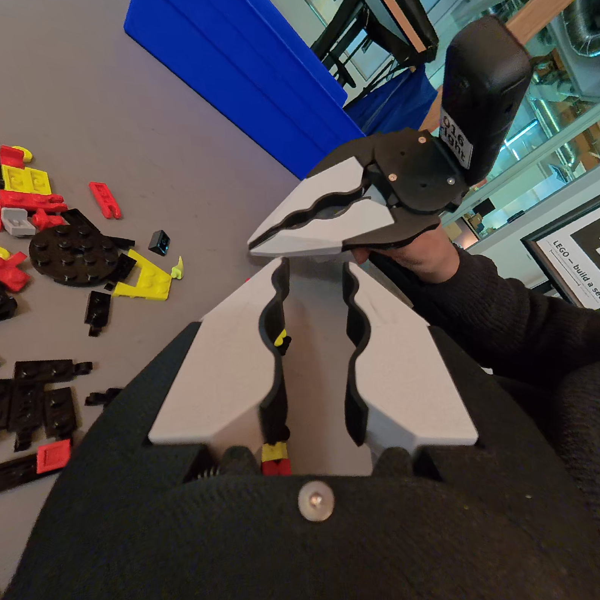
How far do you reckon pixel <598, 186> is from pixel <541, 57>? Report lengths in centimeters. Leave out the unit.
302.1

Tell me the distance from the viewpoint to pixel <497, 296>. Report lengths in centimeters. Leave out the unit.
34.0

From where the camera stands, is pixel <560, 419> or pixel <63, 422> closer?
pixel <63, 422>

I'm wondering how far pixel <560, 419> is from pixel <63, 422>. Report lengths in centimeters. Leave out the unit.
29.2

